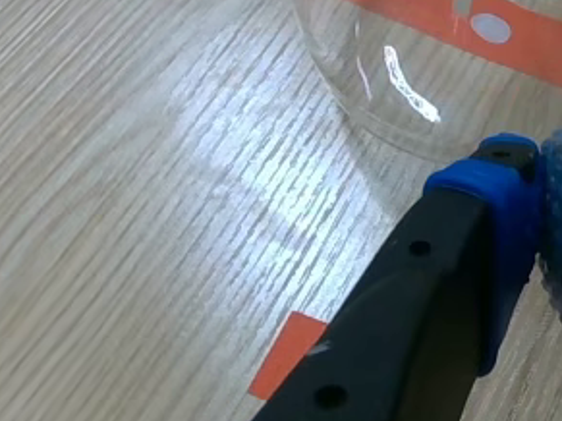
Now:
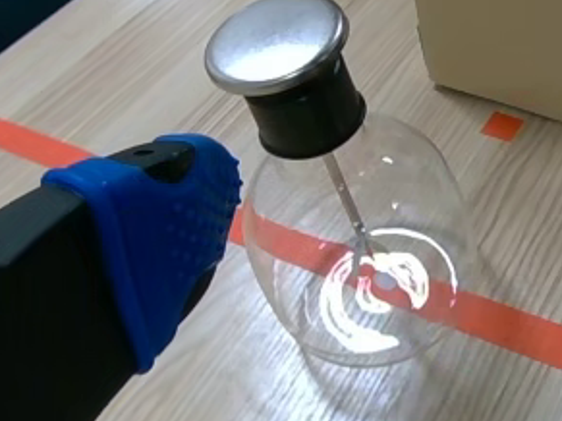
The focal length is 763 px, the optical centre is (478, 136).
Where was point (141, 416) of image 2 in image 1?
[64, 239]
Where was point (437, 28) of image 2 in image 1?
out of view
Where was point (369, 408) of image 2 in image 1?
hidden
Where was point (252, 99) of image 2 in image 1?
out of view
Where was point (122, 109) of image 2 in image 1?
out of view
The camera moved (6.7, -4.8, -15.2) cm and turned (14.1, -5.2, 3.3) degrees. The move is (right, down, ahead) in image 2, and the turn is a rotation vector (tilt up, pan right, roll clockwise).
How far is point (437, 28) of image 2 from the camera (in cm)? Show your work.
Same point in image 1: out of view, so can't triangulate
Depth by eye: about 42.6 cm
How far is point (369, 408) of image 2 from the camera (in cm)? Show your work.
Same point in image 1: hidden, so can't triangulate
Depth by eye: about 31.9 cm
